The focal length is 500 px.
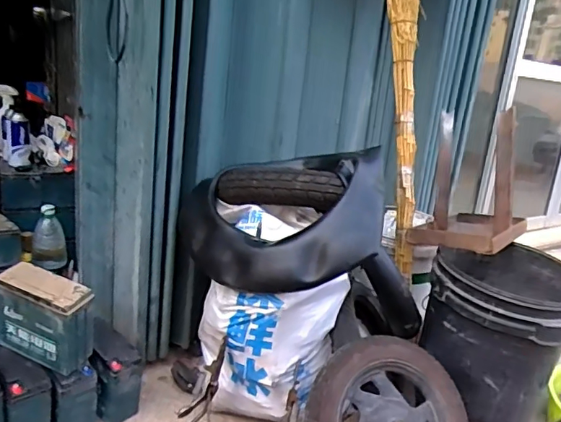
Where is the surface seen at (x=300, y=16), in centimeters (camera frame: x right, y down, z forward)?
(5.6, -53.8, 139.0)

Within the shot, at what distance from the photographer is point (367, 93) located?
5.449ft

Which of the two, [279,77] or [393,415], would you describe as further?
[279,77]

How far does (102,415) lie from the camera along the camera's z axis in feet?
3.597

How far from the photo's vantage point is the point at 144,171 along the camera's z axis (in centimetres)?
117.9

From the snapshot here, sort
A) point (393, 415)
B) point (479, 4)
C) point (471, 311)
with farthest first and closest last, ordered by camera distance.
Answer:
1. point (479, 4)
2. point (471, 311)
3. point (393, 415)

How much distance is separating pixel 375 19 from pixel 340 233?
36.25 inches

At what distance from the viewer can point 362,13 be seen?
1.560 m

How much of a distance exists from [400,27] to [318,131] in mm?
383

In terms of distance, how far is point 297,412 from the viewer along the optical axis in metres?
1.049

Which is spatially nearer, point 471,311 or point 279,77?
point 471,311

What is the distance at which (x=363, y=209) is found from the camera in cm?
100.6

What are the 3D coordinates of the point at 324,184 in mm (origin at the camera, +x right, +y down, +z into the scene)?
(91, -54, 1036)

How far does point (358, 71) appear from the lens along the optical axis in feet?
5.290

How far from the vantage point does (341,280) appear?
112.7cm

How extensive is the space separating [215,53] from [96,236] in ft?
1.786

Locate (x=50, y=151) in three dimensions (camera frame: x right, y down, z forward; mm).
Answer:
(-755, -195, 1663)

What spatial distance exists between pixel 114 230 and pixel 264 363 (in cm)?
51.2

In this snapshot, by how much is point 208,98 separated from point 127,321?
23.17 inches

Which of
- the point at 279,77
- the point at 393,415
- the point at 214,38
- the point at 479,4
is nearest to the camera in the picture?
the point at 393,415

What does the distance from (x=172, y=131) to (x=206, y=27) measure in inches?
10.61

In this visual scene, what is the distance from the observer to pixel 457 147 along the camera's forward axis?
1772 mm

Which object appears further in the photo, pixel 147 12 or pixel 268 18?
pixel 268 18
